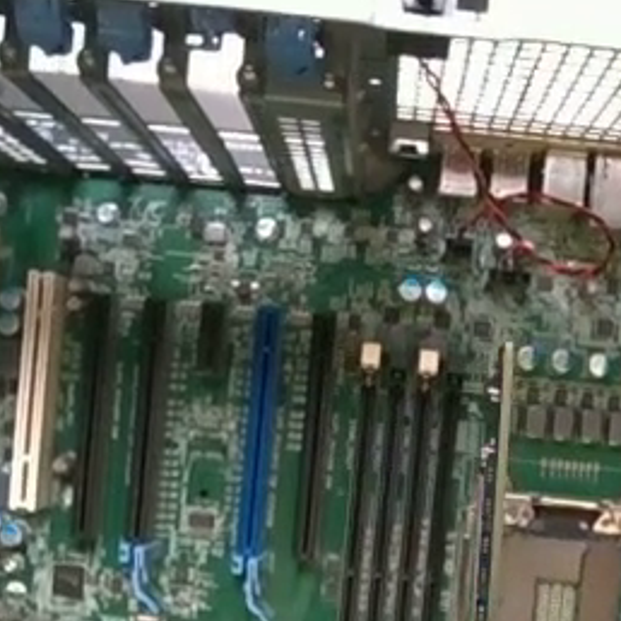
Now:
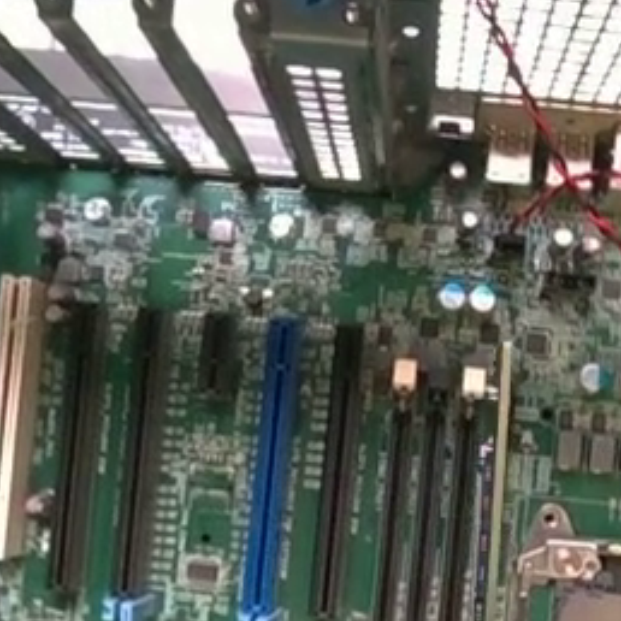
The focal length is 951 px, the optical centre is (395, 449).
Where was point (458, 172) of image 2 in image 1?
[416, 184]
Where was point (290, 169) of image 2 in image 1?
[273, 181]
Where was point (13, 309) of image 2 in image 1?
[39, 300]
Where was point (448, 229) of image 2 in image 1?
[408, 232]
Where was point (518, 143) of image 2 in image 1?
[466, 161]
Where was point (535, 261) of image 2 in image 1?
[481, 259]
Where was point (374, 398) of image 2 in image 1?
[345, 374]
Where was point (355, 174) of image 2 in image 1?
[328, 186]
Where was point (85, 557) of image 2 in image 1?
[102, 509]
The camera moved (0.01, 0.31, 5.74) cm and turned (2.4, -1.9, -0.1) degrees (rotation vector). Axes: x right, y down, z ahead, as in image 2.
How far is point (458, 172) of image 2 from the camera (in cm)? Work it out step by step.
Same point in image 1: (416, 184)
Lens distortion: small
Without the rotation = (416, 184) rotated by (-2.4, 1.9, 0.1) degrees = (448, 226)
Shift in y = 226 - 172 = 54 px
Pixels from centre = 226 - 449 = -223 px
Depth = (focal length * move down - pixels from centre * move ahead) / shift = (951 * 0.31 - (-223) * 5.74) / 54 = (294.81 - (-1280.02)) / 54 = 1574.83 / 54 = 29.2 cm
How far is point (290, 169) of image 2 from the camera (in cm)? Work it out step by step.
Same point in image 1: (273, 181)
Lens distortion: small
Without the rotation = (273, 181) rotated by (-2.4, 1.9, 0.1) degrees = (307, 224)
Shift in y = 224 - 169 = 55 px
Pixels from centre = 224 - 449 = -225 px
Depth = (focal length * move down - pixels from centre * move ahead) / shift = (951 * 0.31 - (-225) * 5.74) / 55 = (294.81 - (-1291.5)) / 55 = 1586.31 / 55 = 28.8 cm
